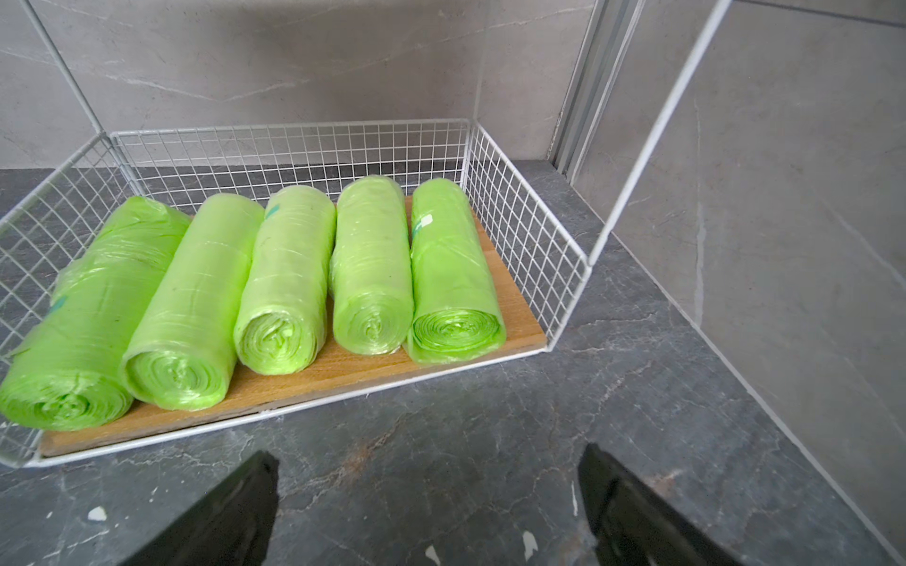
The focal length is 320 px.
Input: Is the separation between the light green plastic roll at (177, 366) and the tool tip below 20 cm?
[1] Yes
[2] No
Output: 1
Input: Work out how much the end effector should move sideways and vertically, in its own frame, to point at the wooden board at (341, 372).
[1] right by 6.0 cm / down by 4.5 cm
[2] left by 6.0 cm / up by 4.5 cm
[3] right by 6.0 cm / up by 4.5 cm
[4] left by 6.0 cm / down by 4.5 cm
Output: 4
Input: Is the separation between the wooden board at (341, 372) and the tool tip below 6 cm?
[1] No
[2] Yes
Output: 1
